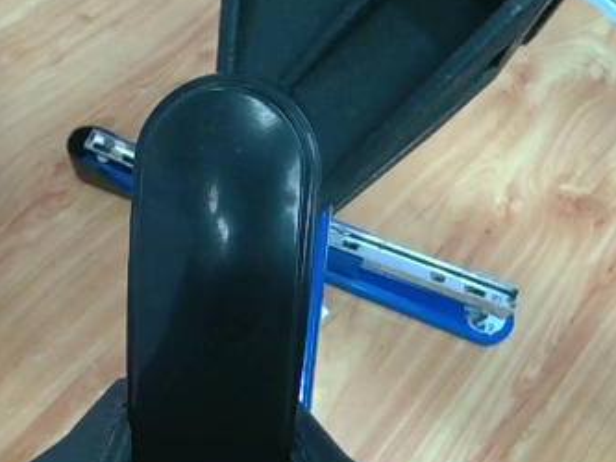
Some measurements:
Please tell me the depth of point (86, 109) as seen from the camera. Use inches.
It's 17.9 inches away.

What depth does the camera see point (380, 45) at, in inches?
Roughly 6.0 inches.

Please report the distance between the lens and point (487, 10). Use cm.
I'd estimate 15.1 centimetres.

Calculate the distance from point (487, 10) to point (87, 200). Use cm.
approx 32.7 centimetres

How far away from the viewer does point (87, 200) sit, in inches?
Point (87, 200) sits about 16.9 inches away.

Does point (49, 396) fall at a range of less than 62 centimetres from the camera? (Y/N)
Y

